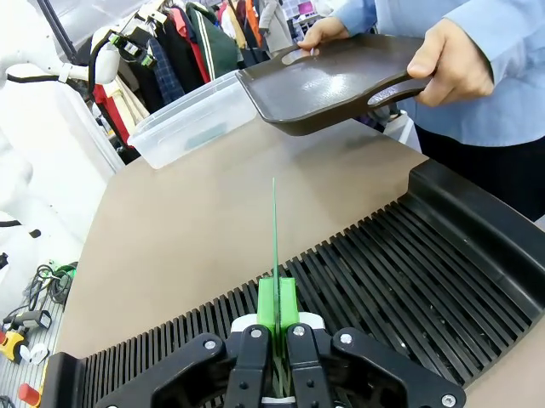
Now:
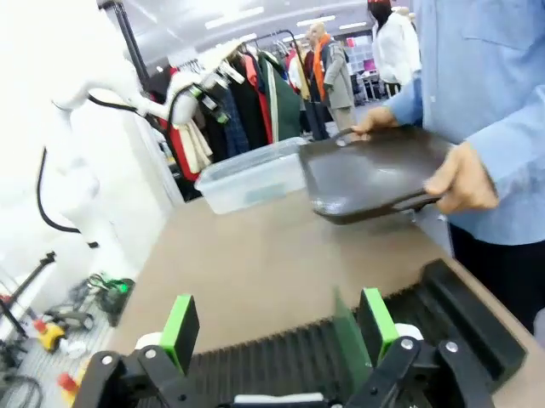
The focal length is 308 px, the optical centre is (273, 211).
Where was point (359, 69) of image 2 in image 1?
[294, 14]
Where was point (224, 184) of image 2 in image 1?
[159, 133]
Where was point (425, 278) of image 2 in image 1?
[415, 185]
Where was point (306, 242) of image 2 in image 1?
[260, 175]
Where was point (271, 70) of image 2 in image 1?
[200, 18]
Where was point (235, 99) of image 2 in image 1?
[166, 54]
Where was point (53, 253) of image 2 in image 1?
[4, 255]
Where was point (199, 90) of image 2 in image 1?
[118, 36]
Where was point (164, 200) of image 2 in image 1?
[109, 174]
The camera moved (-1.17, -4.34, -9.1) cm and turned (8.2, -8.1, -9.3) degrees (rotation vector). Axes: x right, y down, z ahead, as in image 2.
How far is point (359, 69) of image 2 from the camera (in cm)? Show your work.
Match in image 1: (294, 14)
Lens distortion: too large to triangulate
Estimated depth: about 761.6 cm
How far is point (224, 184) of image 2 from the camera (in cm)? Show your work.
Match in image 1: (159, 133)
Lens distortion: too large to triangulate
Estimated depth: about 79.1 cm
